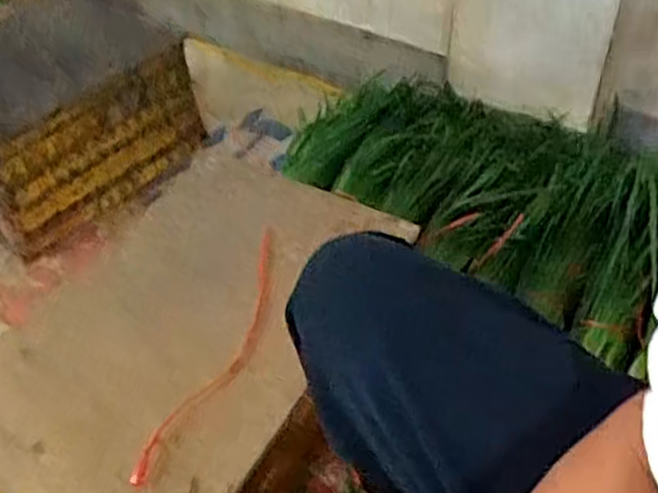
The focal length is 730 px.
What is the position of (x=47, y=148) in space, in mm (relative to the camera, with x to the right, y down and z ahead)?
(-435, -152, 1129)

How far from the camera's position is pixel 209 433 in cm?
63.4

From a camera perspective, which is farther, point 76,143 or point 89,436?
point 76,143

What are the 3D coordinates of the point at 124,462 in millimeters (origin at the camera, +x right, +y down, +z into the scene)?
(-173, 183, 617)

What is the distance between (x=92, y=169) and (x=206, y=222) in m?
0.476

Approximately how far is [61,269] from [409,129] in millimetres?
622

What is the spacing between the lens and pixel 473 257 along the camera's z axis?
1.022 metres

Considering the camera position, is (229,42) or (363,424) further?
(229,42)

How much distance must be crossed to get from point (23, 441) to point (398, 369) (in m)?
0.346

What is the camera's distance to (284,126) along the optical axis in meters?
1.435

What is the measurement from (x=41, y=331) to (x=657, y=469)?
22.41 inches

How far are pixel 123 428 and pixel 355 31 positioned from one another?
1.059 m

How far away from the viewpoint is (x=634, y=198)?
1.057 m

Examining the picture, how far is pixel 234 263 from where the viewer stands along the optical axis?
0.791 meters

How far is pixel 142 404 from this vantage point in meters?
0.661

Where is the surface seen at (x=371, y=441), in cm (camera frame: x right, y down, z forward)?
(3.0, 13.6, 50.6)

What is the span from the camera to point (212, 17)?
5.345 ft

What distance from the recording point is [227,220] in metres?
0.833

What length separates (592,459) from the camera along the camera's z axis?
375 mm

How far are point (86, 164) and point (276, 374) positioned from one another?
2.210 ft

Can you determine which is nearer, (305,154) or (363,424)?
(363,424)

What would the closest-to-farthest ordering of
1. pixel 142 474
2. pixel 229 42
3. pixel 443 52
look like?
pixel 142 474 → pixel 443 52 → pixel 229 42

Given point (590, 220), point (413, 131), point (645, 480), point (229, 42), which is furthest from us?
point (229, 42)
